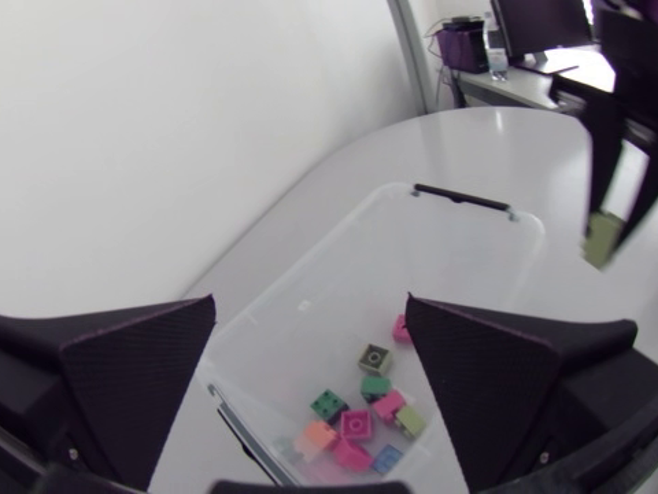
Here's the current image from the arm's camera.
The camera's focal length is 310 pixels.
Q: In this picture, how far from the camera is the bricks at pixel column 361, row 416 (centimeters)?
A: about 30.4 cm
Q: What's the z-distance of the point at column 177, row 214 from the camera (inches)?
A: about 22.1 in
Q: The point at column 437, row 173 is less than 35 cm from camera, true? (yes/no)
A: no
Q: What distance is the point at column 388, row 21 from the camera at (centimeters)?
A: about 106.9 cm
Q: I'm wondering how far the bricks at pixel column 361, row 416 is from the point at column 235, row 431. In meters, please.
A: about 0.163 m
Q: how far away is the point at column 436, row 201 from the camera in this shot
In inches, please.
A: about 11.9 in
